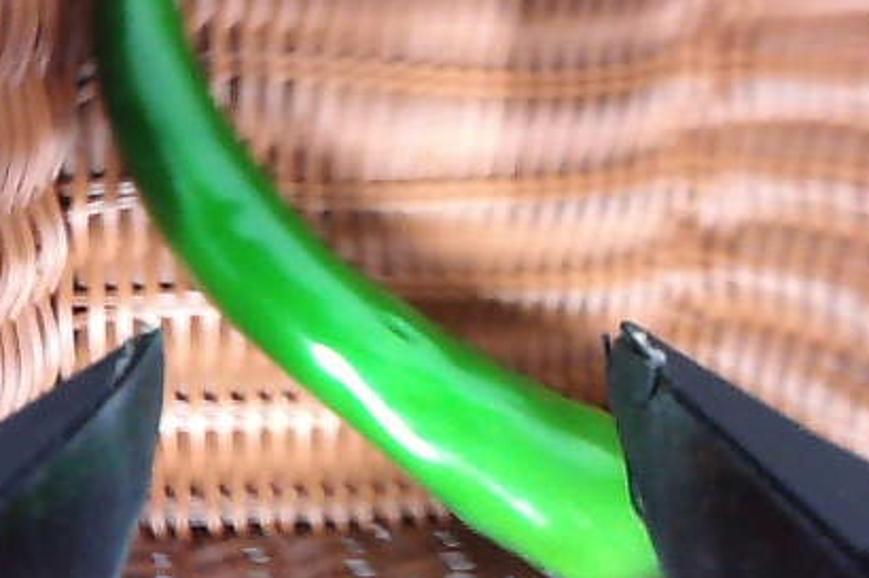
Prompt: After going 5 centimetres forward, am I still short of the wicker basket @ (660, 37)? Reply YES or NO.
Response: YES.

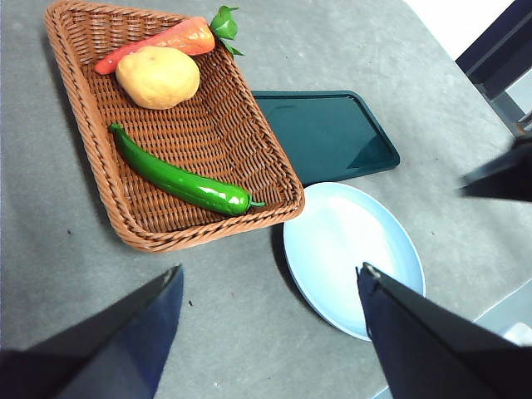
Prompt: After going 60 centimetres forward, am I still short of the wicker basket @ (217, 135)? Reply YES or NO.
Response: NO.

